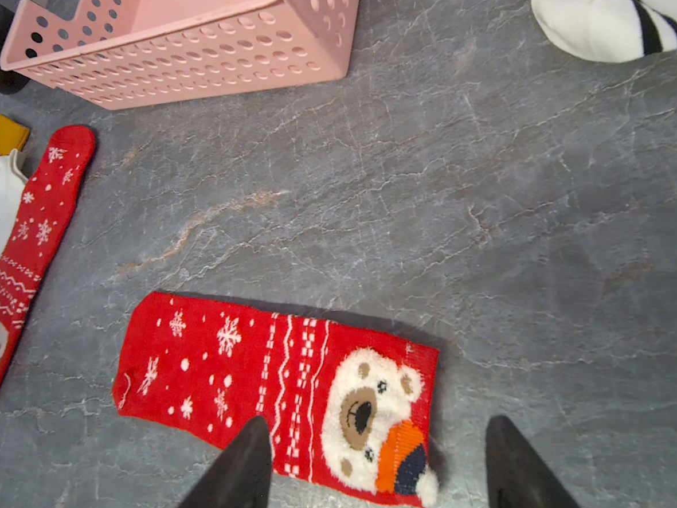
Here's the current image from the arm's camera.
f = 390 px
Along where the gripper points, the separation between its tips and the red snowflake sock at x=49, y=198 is 28 centimeters.
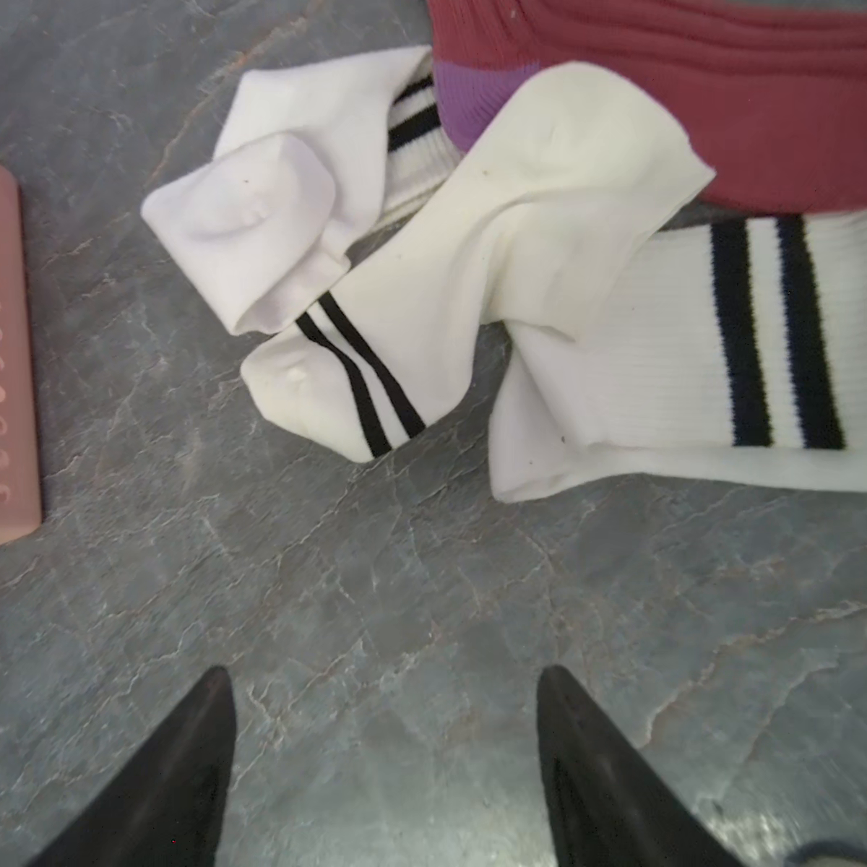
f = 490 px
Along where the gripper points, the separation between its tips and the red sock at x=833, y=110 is 12 centimeters.
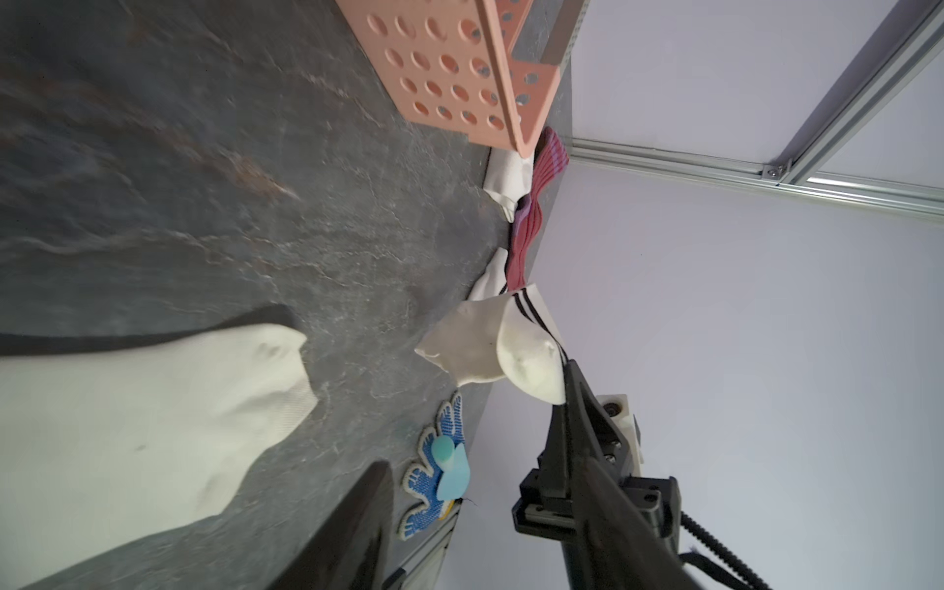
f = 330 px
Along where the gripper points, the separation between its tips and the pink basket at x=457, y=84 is 12 centimeters.
